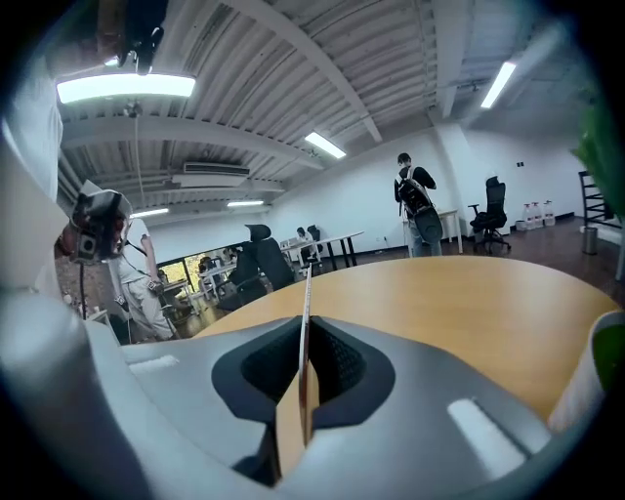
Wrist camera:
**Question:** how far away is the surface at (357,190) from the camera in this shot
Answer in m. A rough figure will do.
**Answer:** about 3.84 meters

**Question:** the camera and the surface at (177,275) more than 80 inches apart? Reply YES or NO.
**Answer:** YES

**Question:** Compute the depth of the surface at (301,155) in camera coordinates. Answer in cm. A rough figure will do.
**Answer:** about 342 centimeters

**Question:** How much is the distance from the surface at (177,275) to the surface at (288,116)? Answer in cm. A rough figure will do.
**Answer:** about 536 centimeters

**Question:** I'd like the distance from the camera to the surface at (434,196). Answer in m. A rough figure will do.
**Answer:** about 2.76 meters

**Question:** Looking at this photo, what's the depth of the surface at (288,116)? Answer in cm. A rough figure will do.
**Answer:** about 217 centimeters

